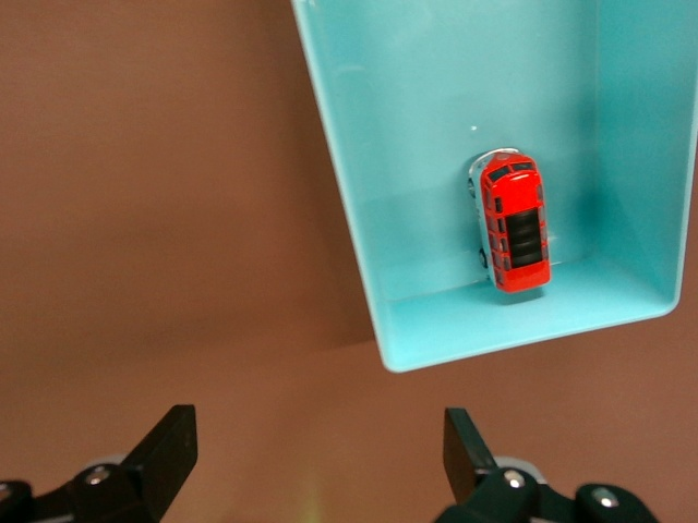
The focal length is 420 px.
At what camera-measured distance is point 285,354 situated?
455 millimetres

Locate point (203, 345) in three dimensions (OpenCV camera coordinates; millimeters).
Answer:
(-157, 88, 445)

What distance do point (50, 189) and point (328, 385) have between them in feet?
1.09

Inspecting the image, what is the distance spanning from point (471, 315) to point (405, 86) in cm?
20.9

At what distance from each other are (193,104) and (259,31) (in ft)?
0.26

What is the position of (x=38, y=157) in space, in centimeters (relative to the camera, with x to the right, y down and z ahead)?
(-27.0, -9.1, 36.0)

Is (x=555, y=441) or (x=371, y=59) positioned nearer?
(x=371, y=59)

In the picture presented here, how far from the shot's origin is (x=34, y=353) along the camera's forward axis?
43.9 centimetres

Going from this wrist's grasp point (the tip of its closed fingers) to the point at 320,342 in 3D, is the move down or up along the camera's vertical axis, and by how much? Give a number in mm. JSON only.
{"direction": "down", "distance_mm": 25}

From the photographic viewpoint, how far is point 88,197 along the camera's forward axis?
1.235ft

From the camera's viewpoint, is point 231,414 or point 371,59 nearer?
point 371,59

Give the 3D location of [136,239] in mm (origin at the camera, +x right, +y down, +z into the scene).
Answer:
(-202, -23, 394)

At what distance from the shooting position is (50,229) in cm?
38.6

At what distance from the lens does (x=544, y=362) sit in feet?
1.56

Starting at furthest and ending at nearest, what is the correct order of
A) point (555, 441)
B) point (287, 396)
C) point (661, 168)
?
point (555, 441)
point (287, 396)
point (661, 168)

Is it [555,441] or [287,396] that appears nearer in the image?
[287,396]

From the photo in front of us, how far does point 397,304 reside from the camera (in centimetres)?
43.1

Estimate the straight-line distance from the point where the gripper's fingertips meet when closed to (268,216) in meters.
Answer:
0.26

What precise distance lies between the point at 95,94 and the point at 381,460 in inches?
19.42

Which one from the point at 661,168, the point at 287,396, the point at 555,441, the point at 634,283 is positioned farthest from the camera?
the point at 555,441

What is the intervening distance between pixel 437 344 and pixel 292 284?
153 millimetres

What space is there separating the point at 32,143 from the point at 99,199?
6.7cm

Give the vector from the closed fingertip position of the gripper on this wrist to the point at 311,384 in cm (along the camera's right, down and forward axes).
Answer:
(-3.4, 7.6, 30.8)

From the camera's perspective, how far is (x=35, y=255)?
0.40 m

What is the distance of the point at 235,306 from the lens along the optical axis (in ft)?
1.41

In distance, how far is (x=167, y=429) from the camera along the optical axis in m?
0.13

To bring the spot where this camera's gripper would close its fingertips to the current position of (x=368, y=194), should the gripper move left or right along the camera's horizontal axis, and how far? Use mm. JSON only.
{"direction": "right", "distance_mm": 26}
